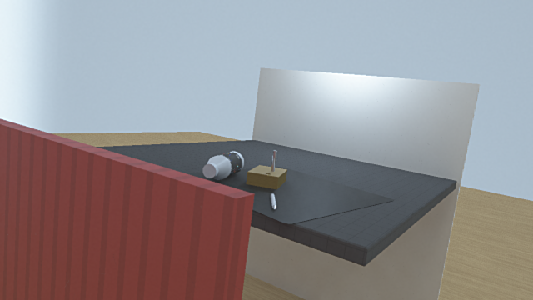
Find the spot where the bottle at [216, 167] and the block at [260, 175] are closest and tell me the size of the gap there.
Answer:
~3.5 cm.
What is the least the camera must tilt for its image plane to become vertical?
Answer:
~8 degrees.
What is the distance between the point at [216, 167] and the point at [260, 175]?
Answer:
~9.5 cm.
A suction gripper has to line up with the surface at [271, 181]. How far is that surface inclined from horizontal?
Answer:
~90 degrees.
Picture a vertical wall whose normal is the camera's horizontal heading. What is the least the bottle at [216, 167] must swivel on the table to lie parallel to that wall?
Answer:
~74 degrees.
